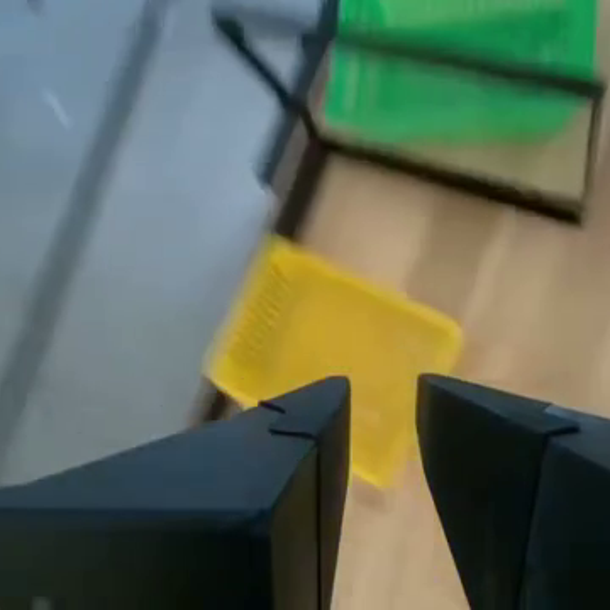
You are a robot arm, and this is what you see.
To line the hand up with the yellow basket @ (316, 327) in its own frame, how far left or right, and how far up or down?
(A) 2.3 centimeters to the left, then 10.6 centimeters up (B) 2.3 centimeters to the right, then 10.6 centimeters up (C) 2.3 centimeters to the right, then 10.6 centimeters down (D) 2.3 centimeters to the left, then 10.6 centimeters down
D
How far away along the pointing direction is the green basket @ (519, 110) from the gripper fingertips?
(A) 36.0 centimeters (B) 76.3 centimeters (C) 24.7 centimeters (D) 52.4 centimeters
C
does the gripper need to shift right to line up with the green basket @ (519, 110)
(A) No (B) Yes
B
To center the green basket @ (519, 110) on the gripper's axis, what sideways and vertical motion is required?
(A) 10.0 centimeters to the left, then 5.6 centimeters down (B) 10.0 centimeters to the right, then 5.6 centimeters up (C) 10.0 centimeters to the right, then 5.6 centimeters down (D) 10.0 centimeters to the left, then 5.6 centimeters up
B
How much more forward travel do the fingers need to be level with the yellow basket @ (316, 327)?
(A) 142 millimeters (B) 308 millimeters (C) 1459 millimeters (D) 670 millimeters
B
